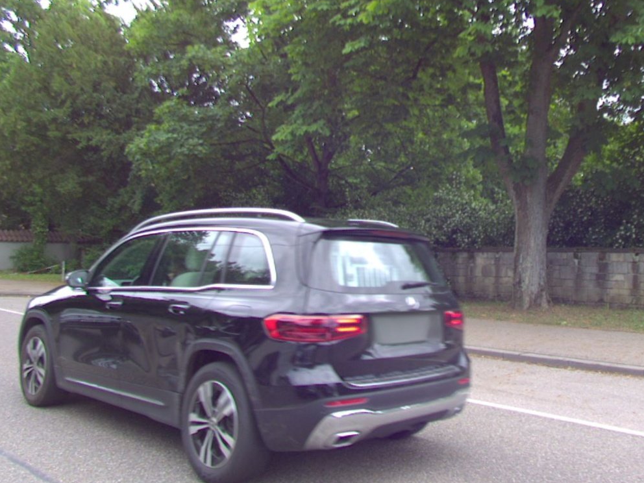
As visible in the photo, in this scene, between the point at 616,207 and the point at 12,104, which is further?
the point at 12,104

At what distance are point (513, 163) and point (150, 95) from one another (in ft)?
51.6

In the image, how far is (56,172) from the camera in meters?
24.8

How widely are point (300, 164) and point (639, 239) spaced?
38.9ft

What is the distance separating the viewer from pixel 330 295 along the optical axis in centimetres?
469

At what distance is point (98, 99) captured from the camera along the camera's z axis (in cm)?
2177

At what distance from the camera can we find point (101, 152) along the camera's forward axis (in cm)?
2450

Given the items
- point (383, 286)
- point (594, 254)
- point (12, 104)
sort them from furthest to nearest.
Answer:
1. point (12, 104)
2. point (594, 254)
3. point (383, 286)

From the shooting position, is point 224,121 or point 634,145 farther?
point 224,121

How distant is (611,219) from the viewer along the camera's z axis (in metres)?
14.9

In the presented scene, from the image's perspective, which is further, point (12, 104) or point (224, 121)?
point (12, 104)

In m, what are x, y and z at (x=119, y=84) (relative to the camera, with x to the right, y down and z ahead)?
(-7.22, -5.54, 24.20)

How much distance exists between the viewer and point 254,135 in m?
20.0

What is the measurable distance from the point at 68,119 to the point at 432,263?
889 inches

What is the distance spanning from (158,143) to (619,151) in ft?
41.8

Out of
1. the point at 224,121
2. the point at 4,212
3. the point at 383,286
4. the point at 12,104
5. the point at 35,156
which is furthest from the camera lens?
the point at 4,212

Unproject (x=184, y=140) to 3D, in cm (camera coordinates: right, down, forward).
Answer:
(-344, -250, 1692)

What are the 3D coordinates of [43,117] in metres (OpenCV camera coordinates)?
(-8.95, -3.94, 22.10)

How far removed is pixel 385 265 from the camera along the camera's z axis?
374 cm

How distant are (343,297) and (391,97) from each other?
40.2 ft

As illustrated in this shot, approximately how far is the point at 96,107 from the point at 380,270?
73.6 ft

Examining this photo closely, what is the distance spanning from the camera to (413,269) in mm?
3136

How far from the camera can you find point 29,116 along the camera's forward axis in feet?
75.9
